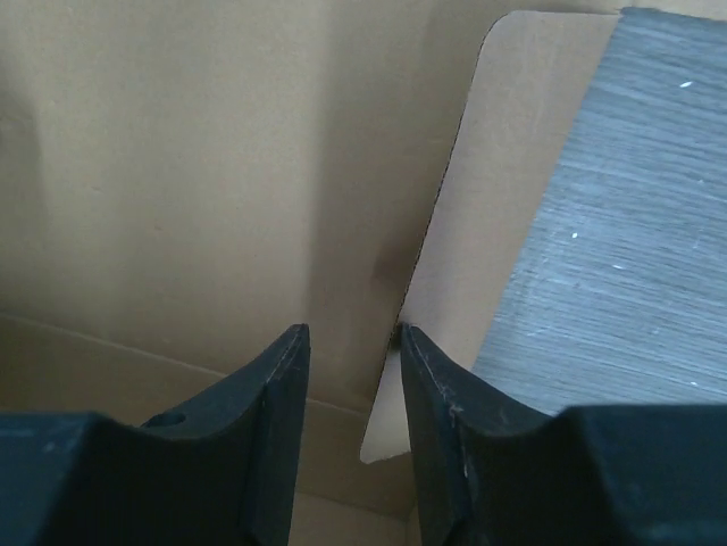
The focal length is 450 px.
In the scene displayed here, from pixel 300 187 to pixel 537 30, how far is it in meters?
0.098

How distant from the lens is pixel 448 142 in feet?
0.531

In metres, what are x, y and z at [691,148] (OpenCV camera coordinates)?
(0.114, -0.044, 0.151)

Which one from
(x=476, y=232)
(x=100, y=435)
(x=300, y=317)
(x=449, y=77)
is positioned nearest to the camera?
(x=100, y=435)

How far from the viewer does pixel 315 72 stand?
0.520 ft

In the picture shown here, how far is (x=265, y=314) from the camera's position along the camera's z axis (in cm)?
20.3

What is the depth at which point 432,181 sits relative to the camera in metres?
0.168

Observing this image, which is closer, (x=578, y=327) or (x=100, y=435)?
(x=100, y=435)

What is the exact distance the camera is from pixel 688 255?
16.6cm

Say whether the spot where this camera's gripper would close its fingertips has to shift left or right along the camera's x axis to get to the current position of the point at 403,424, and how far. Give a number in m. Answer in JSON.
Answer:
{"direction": "right", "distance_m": 0.024}

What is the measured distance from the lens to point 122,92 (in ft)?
0.561

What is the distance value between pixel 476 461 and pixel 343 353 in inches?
6.16

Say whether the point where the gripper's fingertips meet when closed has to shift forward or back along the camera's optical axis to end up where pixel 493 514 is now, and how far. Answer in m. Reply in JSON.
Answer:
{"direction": "back", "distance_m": 0.094}

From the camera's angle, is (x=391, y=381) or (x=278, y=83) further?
(x=391, y=381)

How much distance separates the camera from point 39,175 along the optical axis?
191 mm

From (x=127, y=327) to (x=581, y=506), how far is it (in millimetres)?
224

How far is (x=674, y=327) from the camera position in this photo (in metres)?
0.177

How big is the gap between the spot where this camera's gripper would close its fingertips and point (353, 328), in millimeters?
50

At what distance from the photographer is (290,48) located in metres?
0.156

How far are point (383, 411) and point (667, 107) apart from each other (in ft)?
0.539

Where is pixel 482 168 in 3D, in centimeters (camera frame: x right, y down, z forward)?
(4.6, -4.0, 16.4)

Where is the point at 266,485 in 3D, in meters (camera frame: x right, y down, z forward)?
(-0.017, 0.038, 0.082)

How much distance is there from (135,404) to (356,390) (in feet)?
0.398

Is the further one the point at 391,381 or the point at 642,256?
the point at 391,381

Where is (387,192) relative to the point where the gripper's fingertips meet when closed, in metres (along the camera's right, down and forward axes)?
(0.014, -0.051, 0.023)

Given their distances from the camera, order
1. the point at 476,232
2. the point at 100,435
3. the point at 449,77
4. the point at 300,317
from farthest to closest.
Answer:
the point at 300,317 > the point at 476,232 > the point at 449,77 > the point at 100,435

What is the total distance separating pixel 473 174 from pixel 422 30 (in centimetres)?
5.2
